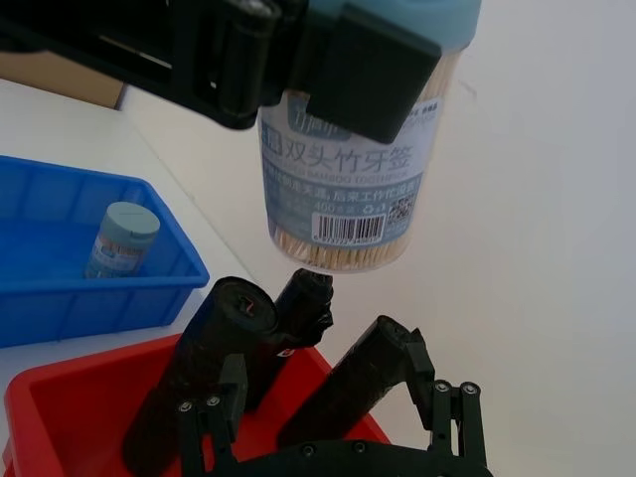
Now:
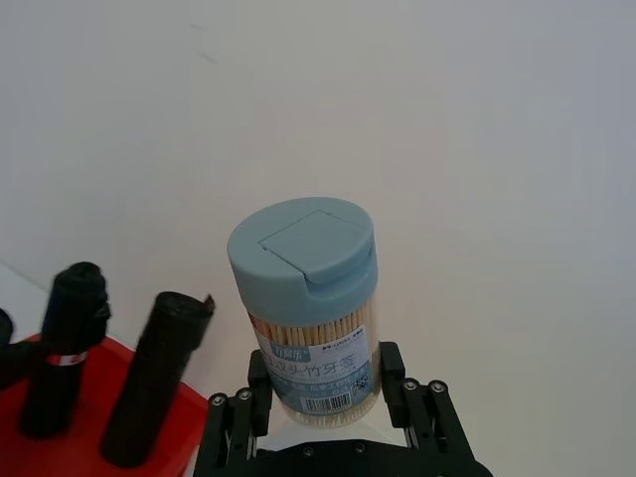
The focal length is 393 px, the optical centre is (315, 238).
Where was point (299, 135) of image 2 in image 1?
[559, 186]
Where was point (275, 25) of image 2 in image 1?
[564, 63]
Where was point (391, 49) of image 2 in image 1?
out of view
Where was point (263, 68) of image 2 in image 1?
[534, 107]
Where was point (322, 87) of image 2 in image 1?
[607, 139]
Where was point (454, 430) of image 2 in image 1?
on the gripper
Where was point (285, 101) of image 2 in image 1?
[552, 147]
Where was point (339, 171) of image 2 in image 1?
[602, 236]
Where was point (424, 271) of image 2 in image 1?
out of view
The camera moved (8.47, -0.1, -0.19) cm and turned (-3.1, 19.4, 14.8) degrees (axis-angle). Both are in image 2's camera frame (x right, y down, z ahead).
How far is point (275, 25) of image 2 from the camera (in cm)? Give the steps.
In image 1: (564, 63)
Lens distortion: small
Without the rotation = (564, 63) rotated by (3.1, -19.4, -14.8) degrees = (363, 23)
Disparity in x = 363 - 275 = 88 px
Pixels from centre = 363 - 315 = 48 px
Depth = (focal length × move right - pixels from centre × move ahead) / disparity = (393 × 8.47 - 48 × (-0.19)) / 88 = (3328.71 - (-9.12)) / 88 = 3337.83 / 88 = 37.9 cm
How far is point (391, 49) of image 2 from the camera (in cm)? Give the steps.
In image 1: out of view, so can't triangulate
Depth ≈ 34.5 cm
